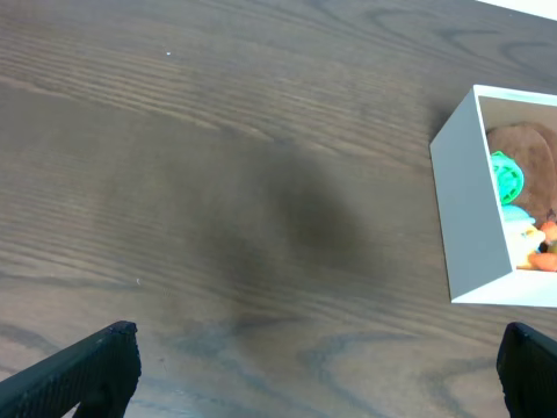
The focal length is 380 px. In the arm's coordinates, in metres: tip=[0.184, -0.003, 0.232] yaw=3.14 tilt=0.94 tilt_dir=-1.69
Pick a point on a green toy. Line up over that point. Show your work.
Green toy: at (508, 173)
Where the gripper would land: (263, 382)
Error right in the image ≈ 0.210 m
Error up in the image ≈ 0.174 m
Image right, in the arm's axes = (cos(yaw), sin(yaw)) = (cos(3.14), sin(3.14)) = (-1.000, 0.002)
Image up, in the arm's axes = (-sin(yaw), cos(yaw)) = (-0.002, -1.000)
Move = error right · image right + error up · image up = 0.210 · (-1.000, 0.002) + 0.174 · (-0.002, -1.000) = (-0.210, -0.174) m
Goal = tip + move = (0.184, -0.003) + (-0.210, -0.174) = (-0.026, -0.177) m
Distance to move = √((-0.210)² + (-0.174)²) = 0.273 m
Lined up before the move (within 0.02 m)? 0.273 ≥ 0.02, so no
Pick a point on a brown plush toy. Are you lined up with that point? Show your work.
Brown plush toy: at (528, 143)
Where the gripper would land: (263, 382)
Error right in the image ≈ 0.236 m
Error up in the image ≈ 0.209 m
Image right, in the arm's axes = (cos(yaw), sin(yaw)) = (cos(3.14), sin(3.14)) = (-1.000, 0.002)
Image up, in the arm's axes = (-sin(yaw), cos(yaw)) = (-0.002, -1.000)
Move = error right · image right + error up · image up = 0.236 · (-1.000, 0.002) + 0.209 · (-0.002, -1.000) = (-0.236, -0.209) m
Goal = tip + move = (0.184, -0.003) + (-0.236, -0.209) = (-0.052, -0.212) m
Distance to move = √((-0.236)² + (-0.209)²) = 0.315 m
Lined up (within 0.02 m)? 0.315 ≥ 0.02, so no
